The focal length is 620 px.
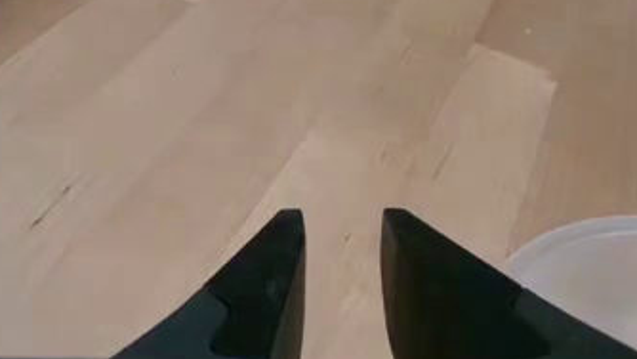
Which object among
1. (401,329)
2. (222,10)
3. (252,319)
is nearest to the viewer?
(252,319)

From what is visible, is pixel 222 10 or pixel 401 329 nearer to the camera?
pixel 401 329

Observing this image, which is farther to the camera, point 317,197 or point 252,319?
point 317,197

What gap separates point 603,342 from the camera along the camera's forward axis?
0.217 ft

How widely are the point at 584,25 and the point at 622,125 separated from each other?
0.083 meters

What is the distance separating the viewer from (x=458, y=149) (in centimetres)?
28.0

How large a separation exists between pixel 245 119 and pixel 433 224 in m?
0.093

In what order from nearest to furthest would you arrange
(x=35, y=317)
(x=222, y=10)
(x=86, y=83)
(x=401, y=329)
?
1. (x=401, y=329)
2. (x=35, y=317)
3. (x=86, y=83)
4. (x=222, y=10)

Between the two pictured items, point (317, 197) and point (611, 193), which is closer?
point (317, 197)

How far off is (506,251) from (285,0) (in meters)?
0.178

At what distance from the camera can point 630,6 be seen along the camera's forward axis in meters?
0.382

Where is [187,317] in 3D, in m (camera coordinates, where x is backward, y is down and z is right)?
(-0.068, 0.015, -0.014)

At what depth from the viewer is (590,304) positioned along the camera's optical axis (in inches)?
8.07

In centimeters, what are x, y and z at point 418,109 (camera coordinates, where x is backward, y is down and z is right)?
(-29.3, -3.3, 4.7)

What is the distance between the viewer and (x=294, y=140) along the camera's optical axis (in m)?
0.270

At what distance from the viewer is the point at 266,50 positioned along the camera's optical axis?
1.003 feet

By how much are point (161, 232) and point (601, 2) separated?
305 mm

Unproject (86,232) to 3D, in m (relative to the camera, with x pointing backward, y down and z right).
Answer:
(-0.224, 0.019, -0.085)

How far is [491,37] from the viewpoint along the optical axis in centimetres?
34.0

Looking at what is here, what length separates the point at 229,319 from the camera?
0.067 metres

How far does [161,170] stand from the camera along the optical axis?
24.7 centimetres

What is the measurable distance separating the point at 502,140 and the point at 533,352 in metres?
0.237

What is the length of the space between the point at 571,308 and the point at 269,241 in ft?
0.470
